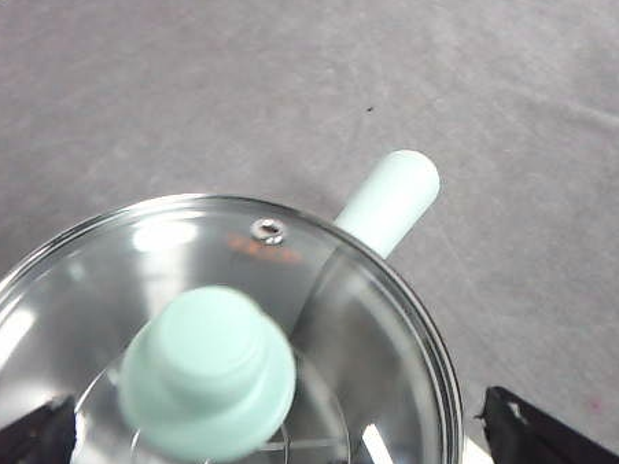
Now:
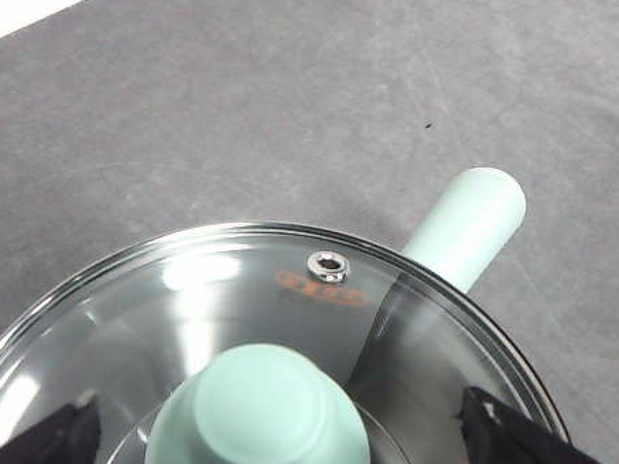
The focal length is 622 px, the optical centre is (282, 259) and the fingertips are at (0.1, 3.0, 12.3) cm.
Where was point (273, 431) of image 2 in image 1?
[221, 350]
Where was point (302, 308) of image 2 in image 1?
[248, 266]
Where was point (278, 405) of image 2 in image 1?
[225, 331]
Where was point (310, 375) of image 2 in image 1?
[250, 310]
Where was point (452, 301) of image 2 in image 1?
[369, 261]
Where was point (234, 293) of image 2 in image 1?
[190, 253]
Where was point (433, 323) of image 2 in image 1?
[356, 281]
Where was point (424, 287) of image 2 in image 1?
[348, 250]
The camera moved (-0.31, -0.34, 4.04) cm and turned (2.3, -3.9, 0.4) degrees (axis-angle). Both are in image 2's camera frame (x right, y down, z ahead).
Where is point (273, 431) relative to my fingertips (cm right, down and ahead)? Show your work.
Match in image 1: (221, 350)
Lens distortion: small
Without the rotation = (221, 350) rotated by (-2.3, 3.9, -0.4) degrees = (264, 376)
Parallax in y = 376 - 431 = -55 px
Pixels from centre = 376 - 259 = 117 px
Depth = (focal length · move down - pixels from centre · move ahead) / parallax = (622 · (-0.34) - 117 · 4.04) / (-55) = (-211.48 - 472.68) / (-55) = -684.16 / (-55) = 12.4 cm
Right of the camera = (x - centre x) · depth / focal length = (273 - 282) · 12.4 / 622 = -0.2 cm
Down from the camera = (y - centre y) · depth / focal length = (431 - 259) · 12.4 / 622 = 3.4 cm
Offset = (right, down, depth) - fingertips = (-0.2, 3.4, 12.4) - (0.1, 3.0, 12.3) = (-0.3, 0.4, 0.1) cm
Would closing now pinch that exact spot? yes
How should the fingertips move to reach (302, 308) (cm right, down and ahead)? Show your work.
Match in image 1: (248, 266)
Lens distortion: small
Without the rotation = (248, 266) rotated by (-2.3, 3.9, -0.4) degrees = (290, 291)
Parallax in y = 291 - 308 = -17 px
Pixels from centre = 291 - 259 = 32 px
Depth = (focal length · move down - pixels from centre · move ahead) / parallax = (622 · (-0.34) - 32 · 4.04) / (-17) = (-211.48 - 129.28) / (-17) = -340.76 / (-17) = 20.0 cm
Right of the camera = (x - centre x) · depth / focal length = (302 - 282) · 20.0 / 622 = 0.6 cm
Down from the camera = (y - centre y) · depth / focal length = (308 - 259) · 20.0 / 622 = 1.6 cm
Offset = (right, down, depth) - fingertips = (0.6, 1.6, 20.0) - (0.1, 3.0, 12.3) = (0.5, -1.4, 7.7) cm
Would closing now pinch that exact spot? no
